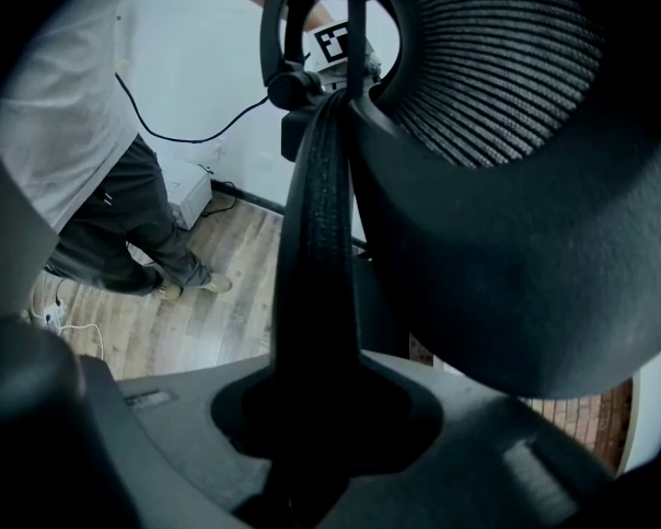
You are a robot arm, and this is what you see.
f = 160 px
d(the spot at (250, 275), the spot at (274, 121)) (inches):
35.3
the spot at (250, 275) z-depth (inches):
39.5
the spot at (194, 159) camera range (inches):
31.9
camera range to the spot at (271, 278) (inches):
41.8
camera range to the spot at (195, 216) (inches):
35.1
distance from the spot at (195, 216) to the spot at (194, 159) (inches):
15.6
